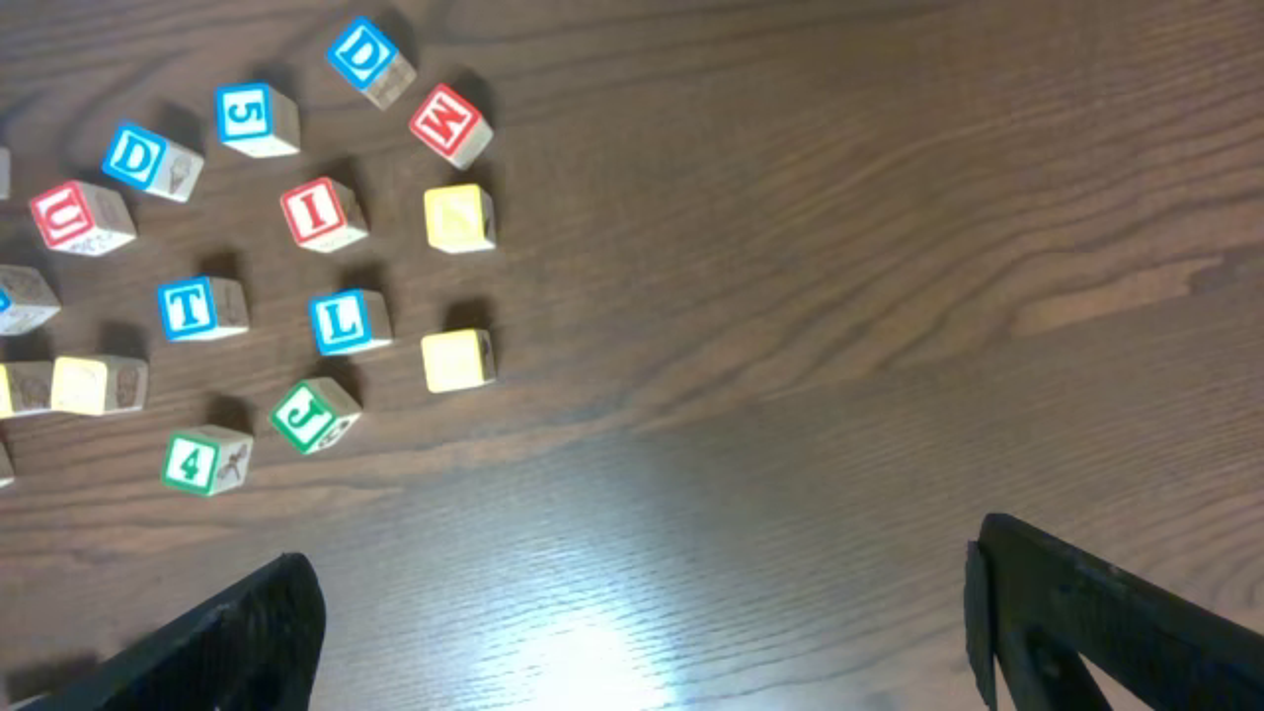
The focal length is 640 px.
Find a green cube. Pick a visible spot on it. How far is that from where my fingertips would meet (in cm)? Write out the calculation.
Where the fingertips would meet: pixel (624, 588), depth ≈ 9.5 cm
Green cube: pixel (318, 411), depth ≈ 35.0 cm
Ahead = object depth − fingertip depth = 35.0 − 9.5 = 25.5 cm
Right of the fingertips ≈ -16.8 cm
Down from the fingertips ≈ -0.2 cm
Total distance = √(ahead² + right² + down²) = √(25.5² + (-16.8)² + (-0.2)²) = 30.5 cm
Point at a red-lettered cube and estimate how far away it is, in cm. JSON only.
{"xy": [85, 226], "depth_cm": 35.3}
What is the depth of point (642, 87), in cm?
37.1
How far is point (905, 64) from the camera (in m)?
0.366
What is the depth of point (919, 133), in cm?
36.6
